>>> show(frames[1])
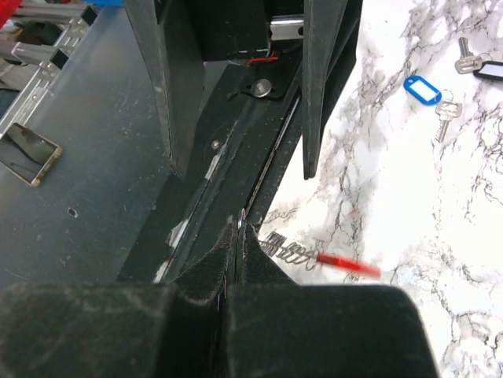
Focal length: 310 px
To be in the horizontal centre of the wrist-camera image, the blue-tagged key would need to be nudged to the left.
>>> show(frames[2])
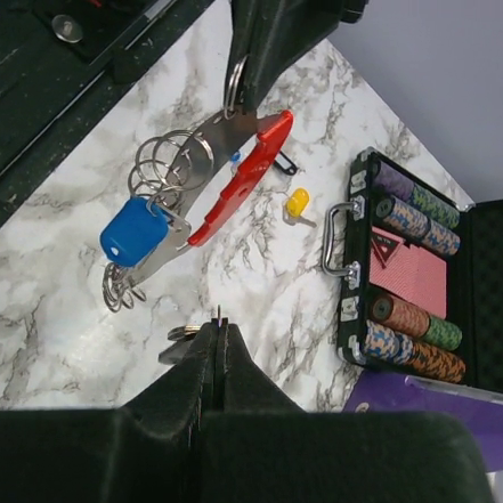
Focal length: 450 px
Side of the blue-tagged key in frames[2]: left.
